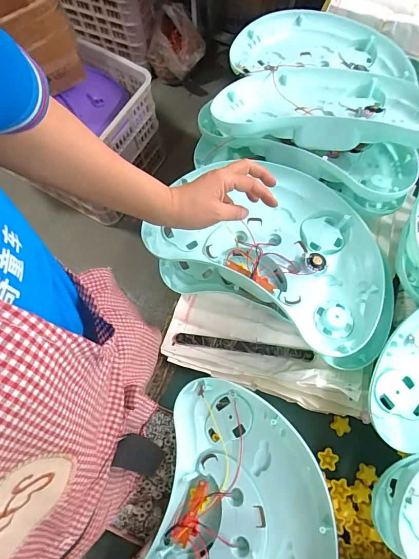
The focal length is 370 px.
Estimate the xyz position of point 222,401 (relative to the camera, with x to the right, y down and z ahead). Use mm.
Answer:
(17, 158, 476)

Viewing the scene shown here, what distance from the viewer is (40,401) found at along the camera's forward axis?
6.56 inches

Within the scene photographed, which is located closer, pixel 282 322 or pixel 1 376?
pixel 1 376

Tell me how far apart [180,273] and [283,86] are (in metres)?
0.367

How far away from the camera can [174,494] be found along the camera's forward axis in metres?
0.441

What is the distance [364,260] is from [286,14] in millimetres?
533

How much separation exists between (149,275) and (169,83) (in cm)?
87.5

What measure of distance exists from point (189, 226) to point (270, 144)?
22.4 centimetres

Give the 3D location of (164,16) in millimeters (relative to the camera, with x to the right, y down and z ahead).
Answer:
(-175, -1010, 1410)

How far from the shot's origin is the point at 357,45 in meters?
0.723

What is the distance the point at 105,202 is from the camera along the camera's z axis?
1.284ft

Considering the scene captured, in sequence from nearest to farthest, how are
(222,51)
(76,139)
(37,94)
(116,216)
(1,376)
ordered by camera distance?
1. (1,376)
2. (37,94)
3. (76,139)
4. (116,216)
5. (222,51)

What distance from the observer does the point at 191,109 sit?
1.680 metres

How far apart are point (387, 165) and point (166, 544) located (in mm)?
610

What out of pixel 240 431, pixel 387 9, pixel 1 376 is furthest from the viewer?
pixel 387 9

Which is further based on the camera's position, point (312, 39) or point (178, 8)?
point (178, 8)

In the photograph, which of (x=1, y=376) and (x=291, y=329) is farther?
(x=291, y=329)

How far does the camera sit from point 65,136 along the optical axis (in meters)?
0.343

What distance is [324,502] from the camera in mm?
389

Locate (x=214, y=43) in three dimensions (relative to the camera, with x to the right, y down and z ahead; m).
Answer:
(0.026, -1.115, 1.738)

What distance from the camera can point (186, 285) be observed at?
550mm

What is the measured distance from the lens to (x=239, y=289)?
0.534 meters

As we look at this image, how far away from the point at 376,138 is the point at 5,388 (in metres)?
0.529
